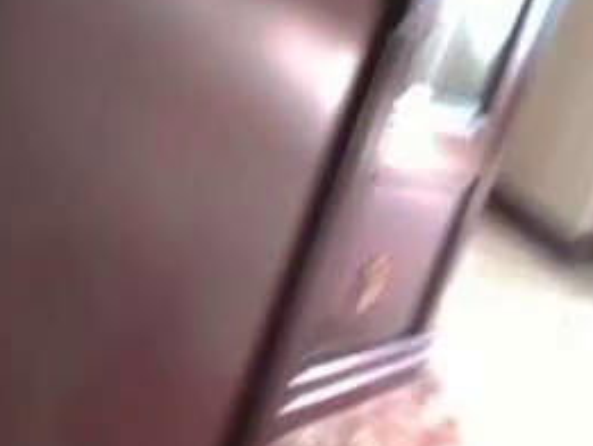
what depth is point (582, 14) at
258.0 cm.
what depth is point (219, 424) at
61.7 cm.
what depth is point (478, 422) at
138.3 cm.
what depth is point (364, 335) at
110.9 cm.
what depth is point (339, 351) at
107.2 cm.
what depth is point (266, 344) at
63.5 cm.
